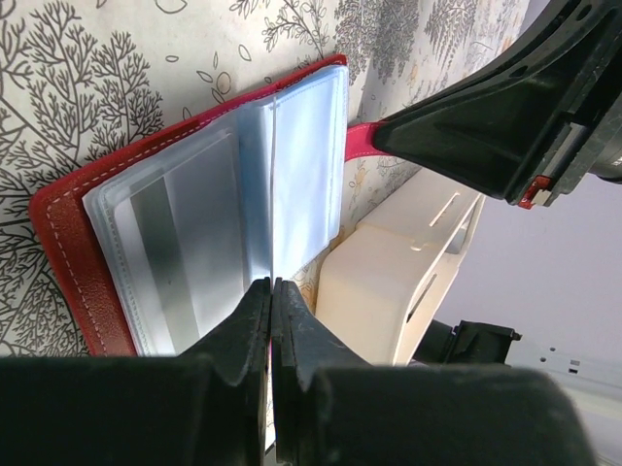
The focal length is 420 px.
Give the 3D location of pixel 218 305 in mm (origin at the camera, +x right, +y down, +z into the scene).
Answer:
(-36, 28, 160)

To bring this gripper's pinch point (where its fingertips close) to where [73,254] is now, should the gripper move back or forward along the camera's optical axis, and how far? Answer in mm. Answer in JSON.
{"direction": "back", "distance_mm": 45}

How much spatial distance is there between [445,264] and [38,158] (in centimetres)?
39.0

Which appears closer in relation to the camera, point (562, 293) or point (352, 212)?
point (352, 212)

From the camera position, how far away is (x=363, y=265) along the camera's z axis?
259mm

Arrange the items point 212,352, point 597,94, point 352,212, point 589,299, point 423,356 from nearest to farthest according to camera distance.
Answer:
point 212,352 < point 597,94 < point 352,212 < point 423,356 < point 589,299

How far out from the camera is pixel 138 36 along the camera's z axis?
106mm

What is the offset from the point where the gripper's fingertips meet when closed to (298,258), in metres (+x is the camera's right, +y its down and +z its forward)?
(0.007, -0.008, 0.056)

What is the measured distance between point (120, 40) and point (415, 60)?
0.248 meters

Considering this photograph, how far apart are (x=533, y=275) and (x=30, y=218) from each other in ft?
2.824

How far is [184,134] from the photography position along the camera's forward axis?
0.127 metres

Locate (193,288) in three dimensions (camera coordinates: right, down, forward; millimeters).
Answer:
(-42, 20, 145)

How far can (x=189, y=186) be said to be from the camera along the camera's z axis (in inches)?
5.20

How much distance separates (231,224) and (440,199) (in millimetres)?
227

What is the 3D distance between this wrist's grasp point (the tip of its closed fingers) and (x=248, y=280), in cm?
2.9

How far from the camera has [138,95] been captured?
11.1 centimetres

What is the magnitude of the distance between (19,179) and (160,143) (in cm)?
4.0

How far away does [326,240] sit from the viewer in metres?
0.220

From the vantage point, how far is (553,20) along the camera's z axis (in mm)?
221

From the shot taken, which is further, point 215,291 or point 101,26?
point 215,291

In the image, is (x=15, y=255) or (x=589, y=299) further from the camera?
(x=589, y=299)

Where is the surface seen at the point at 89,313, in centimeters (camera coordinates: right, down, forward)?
(-6.3, 2.3, 11.3)

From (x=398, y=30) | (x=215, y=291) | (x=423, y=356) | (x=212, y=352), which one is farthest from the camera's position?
(x=423, y=356)

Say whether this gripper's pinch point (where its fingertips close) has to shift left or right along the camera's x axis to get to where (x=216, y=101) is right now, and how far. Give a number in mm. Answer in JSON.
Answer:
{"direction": "left", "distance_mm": 19}

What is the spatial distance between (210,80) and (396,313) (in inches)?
6.33

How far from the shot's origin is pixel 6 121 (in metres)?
0.084

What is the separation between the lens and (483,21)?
1.491ft
